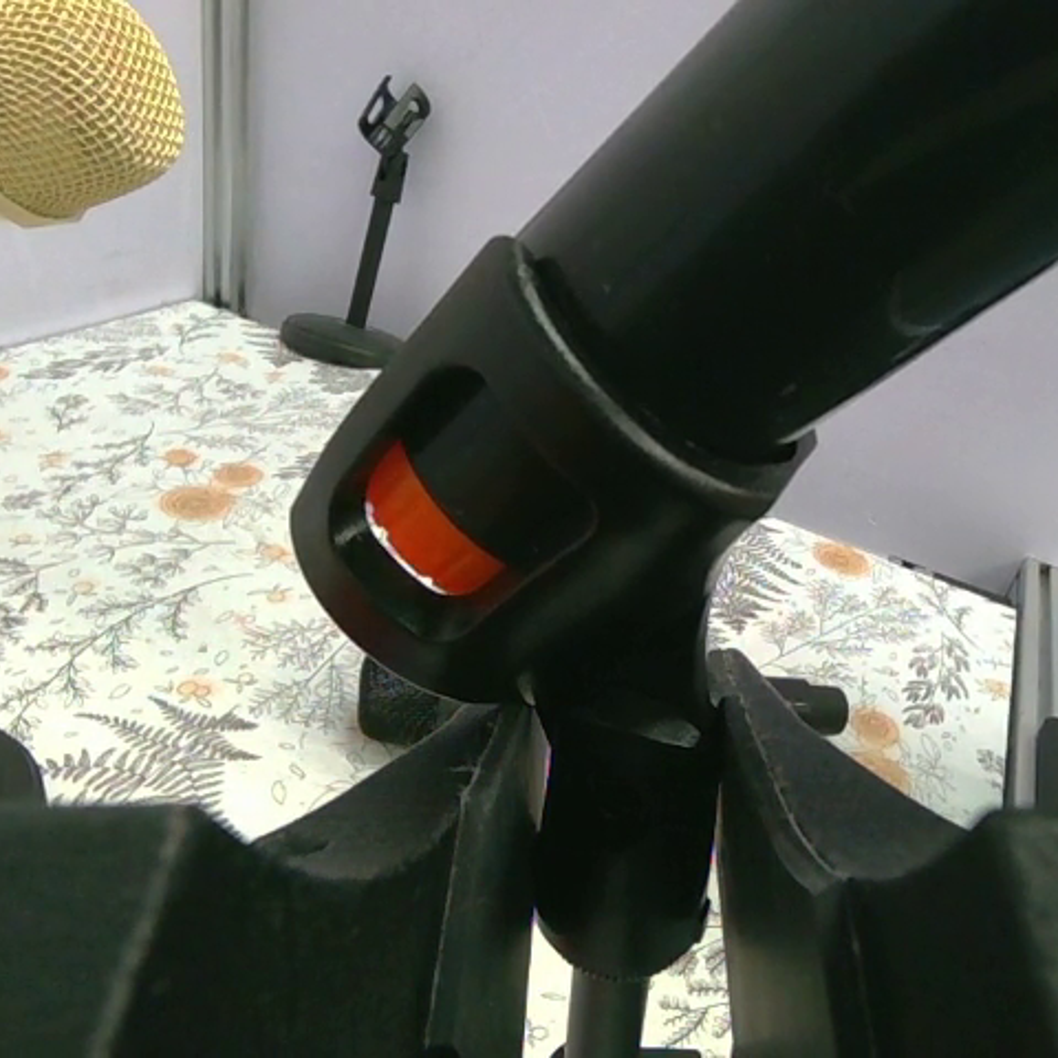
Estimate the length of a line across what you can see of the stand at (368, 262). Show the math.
Physical span ≈ 21.6 cm
Opposite edges: (331, 362), (429, 102)
Apparent span = √((429 - 331)² + (362 - 102)²) = 278 px
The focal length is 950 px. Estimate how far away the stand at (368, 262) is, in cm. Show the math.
Distance = focal length × physical span / apparent span = 950 × 21.6 / 278 = 73.8 cm
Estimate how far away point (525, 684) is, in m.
0.108
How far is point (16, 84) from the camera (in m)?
0.180
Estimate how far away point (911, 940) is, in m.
0.046
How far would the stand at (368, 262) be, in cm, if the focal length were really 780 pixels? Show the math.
Distance = focal length × physical span / apparent span = 780 × 21.6 / 278 = 60.6 cm
